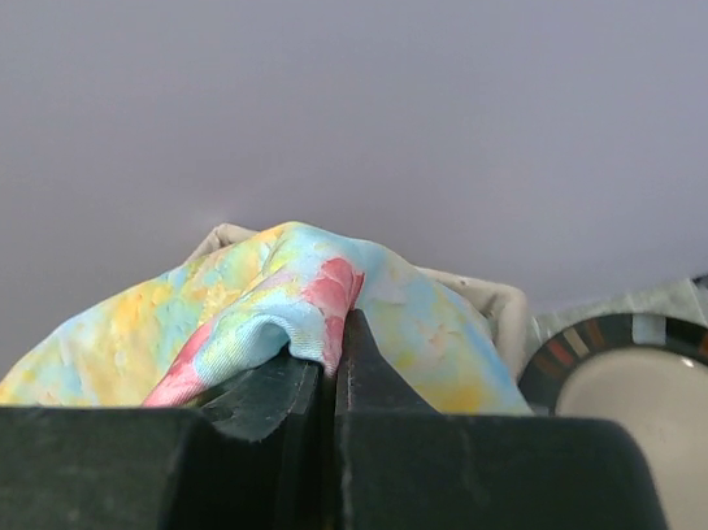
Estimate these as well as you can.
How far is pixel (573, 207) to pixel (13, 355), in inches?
20.7 in.
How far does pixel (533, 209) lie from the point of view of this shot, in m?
0.439 m.
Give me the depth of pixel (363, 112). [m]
0.354 m.
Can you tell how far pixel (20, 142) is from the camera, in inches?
13.0 in.
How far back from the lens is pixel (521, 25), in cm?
32.5 cm.
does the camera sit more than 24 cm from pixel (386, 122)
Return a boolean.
True
